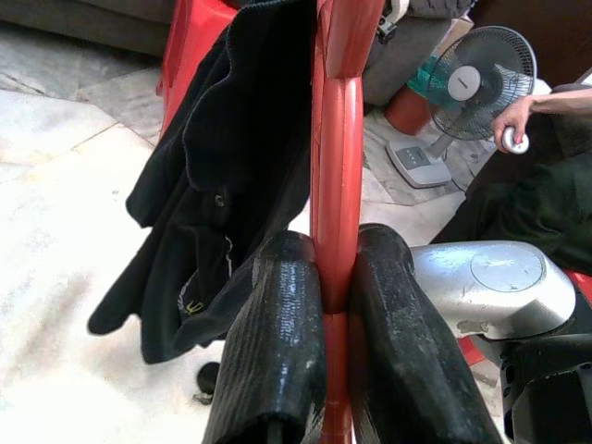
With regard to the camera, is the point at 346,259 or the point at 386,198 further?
the point at 386,198

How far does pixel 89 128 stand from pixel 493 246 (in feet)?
3.408

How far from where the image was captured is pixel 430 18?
125.2 cm

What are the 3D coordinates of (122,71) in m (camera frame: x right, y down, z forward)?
(-0.554, -0.477, 1.167)

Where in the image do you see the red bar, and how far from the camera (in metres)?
[335, 185], 0.078 metres

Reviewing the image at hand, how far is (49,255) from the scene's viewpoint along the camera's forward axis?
2.587 feet

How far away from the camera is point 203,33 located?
0.840 meters

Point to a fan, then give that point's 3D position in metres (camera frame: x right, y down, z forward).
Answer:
(480,82), at (0.591, -0.455, 1.200)

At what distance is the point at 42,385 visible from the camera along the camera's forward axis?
0.660 meters

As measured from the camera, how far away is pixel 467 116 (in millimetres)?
1261

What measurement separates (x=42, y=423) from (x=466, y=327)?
704mm

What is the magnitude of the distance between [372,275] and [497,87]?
1.335 metres

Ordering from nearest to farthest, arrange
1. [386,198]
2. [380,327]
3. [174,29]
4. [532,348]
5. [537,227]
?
[380,327]
[532,348]
[537,227]
[174,29]
[386,198]

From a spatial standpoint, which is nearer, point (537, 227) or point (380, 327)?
point (380, 327)

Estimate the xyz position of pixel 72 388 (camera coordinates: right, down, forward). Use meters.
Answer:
(-0.409, 0.301, 0.673)

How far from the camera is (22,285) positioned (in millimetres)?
737

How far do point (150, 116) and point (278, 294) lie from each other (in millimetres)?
1189

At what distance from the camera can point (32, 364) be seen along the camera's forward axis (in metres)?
0.671

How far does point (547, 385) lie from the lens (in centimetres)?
24.6
